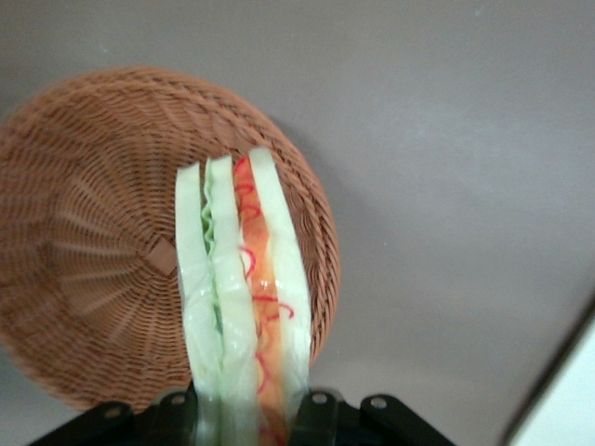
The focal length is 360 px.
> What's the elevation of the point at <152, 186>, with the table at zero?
16 mm
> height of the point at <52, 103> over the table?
46 mm
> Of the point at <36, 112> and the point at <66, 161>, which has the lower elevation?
The point at <66, 161>
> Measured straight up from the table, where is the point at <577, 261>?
0 mm
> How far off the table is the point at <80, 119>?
32 mm
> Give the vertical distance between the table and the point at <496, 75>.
0 mm
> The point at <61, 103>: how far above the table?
45 mm
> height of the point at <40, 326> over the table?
34 mm
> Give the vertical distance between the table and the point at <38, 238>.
18 mm
